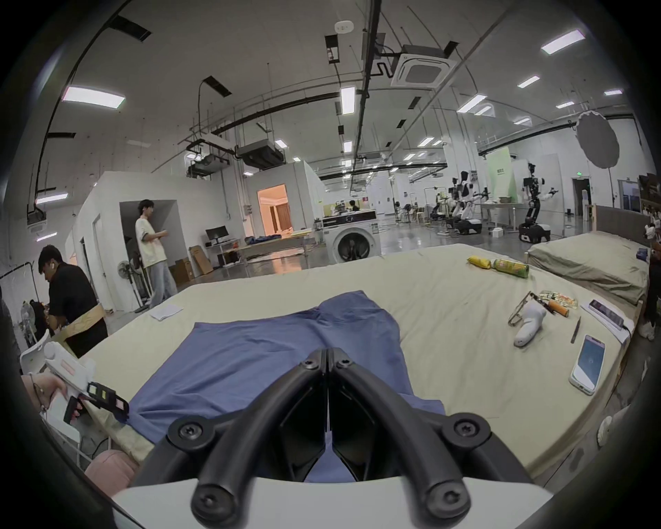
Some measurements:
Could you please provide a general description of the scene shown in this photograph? The photograph shows a large, bright indoor workspace with white walls, exposed ceiling fixtures and several people. In the foreground, a wide surface draped in pale fabric holds a piece of blue cloth and assorted small items. A front-loading washing machine and robotic equipment are visible further back.
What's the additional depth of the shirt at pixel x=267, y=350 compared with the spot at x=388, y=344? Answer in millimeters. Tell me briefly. My estimate is 73 mm.
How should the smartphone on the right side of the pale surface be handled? It should be grasped gently by its edges, without pressing on the screen.
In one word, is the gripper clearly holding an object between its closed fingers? No
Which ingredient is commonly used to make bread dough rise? Yeast
